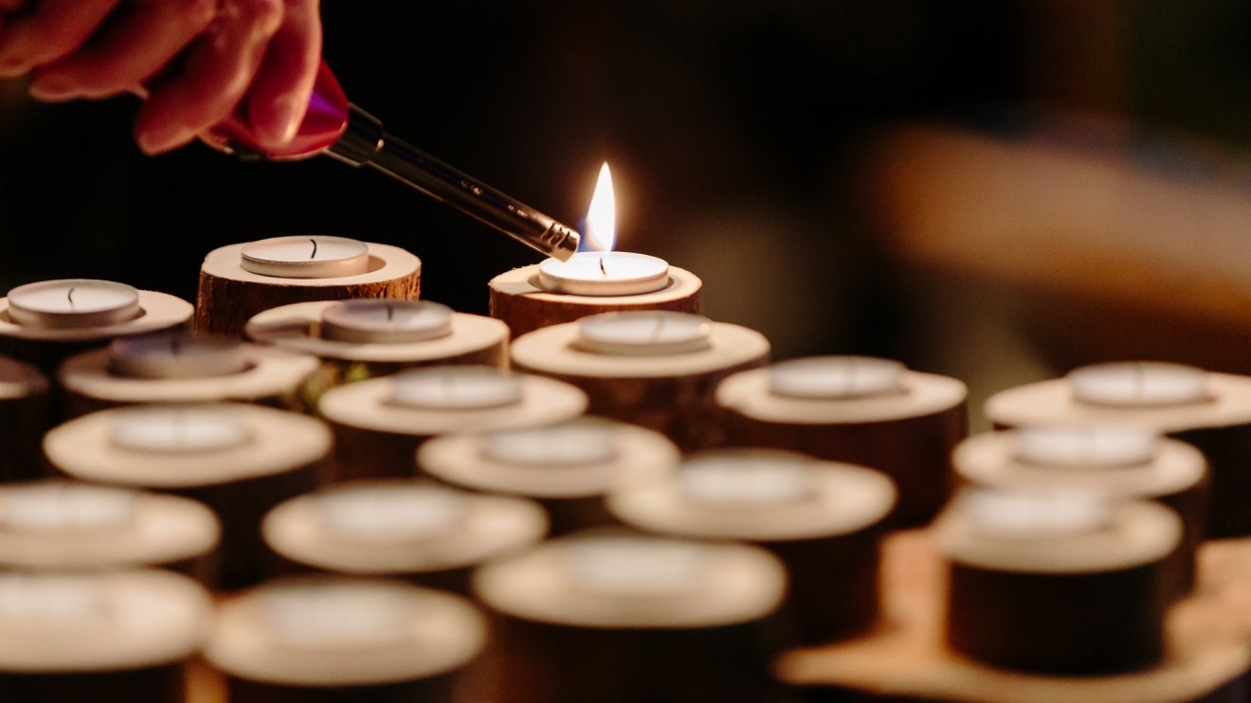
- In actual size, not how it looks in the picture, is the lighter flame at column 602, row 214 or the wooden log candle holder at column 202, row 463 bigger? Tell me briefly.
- Probably the wooden log candle holder.
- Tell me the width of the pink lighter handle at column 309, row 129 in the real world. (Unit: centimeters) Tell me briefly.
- 2.7 cm wide.
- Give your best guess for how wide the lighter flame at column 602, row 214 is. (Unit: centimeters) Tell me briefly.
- Just about 1.0 cm.
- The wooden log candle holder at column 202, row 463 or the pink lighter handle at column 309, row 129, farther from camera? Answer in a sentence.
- It would be the pink lighter handle.
